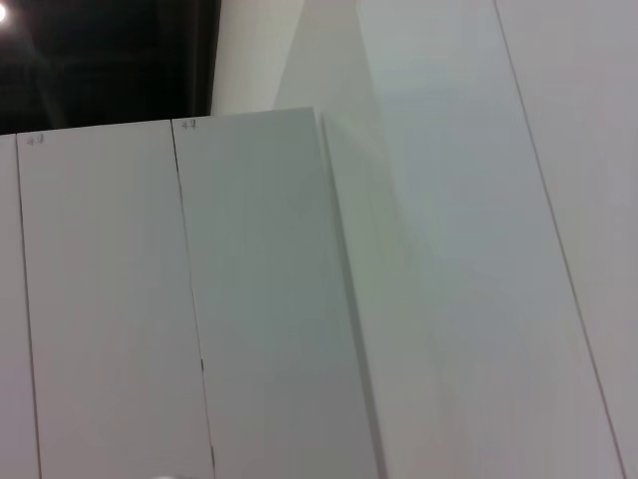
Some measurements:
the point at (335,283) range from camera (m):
1.40
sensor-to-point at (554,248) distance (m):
0.64
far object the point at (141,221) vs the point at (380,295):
point at (141,221)
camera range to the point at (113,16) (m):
4.21
